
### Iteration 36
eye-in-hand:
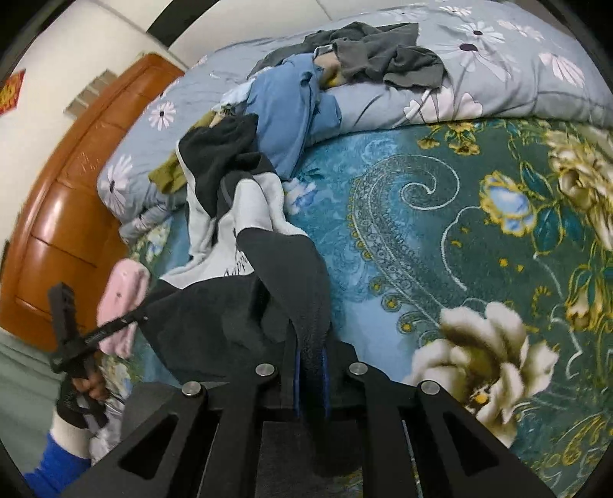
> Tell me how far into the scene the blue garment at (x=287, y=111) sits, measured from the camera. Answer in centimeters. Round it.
35 cm.

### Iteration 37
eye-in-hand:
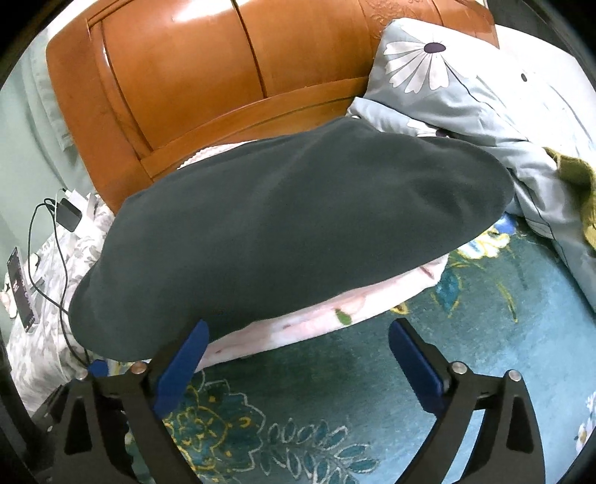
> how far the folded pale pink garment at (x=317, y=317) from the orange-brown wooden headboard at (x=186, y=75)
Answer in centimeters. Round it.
47 cm.
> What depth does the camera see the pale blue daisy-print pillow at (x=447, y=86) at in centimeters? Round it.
24 cm.
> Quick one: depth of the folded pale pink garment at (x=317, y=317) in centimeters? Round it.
20 cm.
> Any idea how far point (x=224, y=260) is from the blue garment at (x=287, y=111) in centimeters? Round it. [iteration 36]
28 cm.
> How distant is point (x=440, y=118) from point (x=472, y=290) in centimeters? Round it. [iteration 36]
25 cm.
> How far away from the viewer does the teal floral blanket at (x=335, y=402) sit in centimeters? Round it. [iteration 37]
17 cm.
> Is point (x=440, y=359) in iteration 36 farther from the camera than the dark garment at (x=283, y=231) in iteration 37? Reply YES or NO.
YES.
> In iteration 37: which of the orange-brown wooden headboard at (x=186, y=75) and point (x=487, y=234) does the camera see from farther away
The orange-brown wooden headboard at (x=186, y=75).
